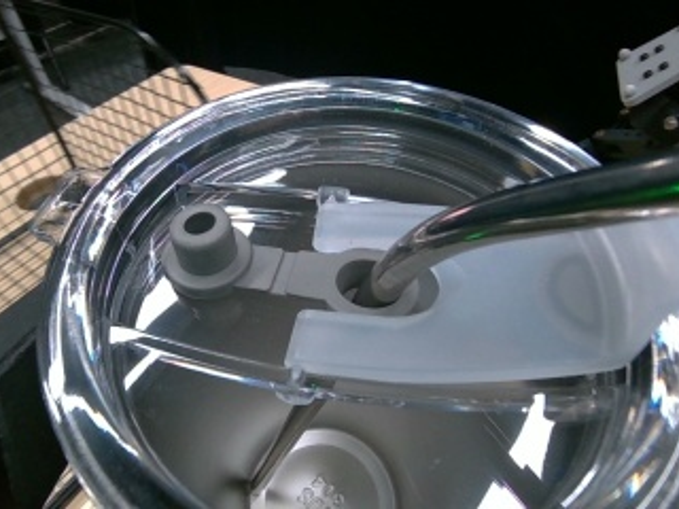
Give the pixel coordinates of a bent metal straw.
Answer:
(542, 196)

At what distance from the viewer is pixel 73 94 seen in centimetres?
168.1

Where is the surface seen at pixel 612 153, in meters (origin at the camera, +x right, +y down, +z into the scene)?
(0.189, -0.070, 0.336)

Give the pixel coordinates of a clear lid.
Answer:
(170,136)

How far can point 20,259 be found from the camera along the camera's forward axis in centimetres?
32.9

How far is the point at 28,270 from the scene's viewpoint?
323mm

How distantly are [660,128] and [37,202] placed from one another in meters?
0.458

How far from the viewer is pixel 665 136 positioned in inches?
10.84

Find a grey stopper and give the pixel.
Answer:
(202, 249)

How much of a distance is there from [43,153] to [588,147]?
484 millimetres

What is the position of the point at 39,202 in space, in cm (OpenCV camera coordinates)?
(-26.2, -4.6, 38.0)

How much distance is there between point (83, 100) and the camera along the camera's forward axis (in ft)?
5.401

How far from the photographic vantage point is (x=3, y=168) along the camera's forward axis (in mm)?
415

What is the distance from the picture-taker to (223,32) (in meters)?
1.347

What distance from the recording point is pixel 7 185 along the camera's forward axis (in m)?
0.396
